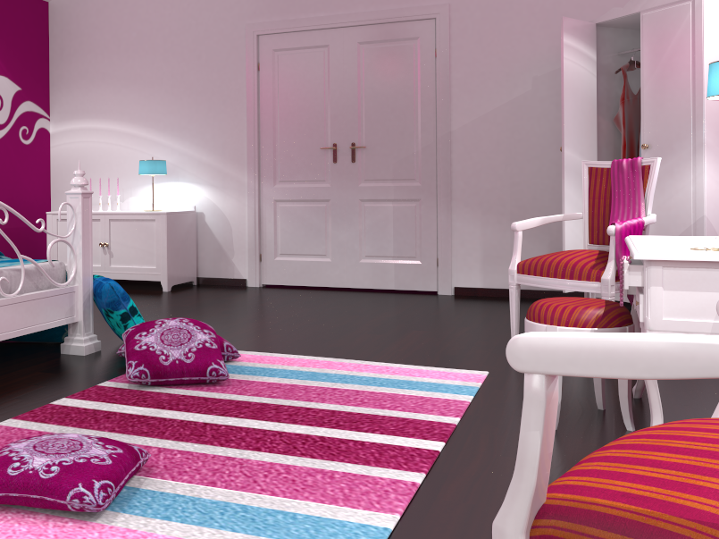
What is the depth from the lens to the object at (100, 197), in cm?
661.5
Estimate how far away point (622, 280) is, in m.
2.257
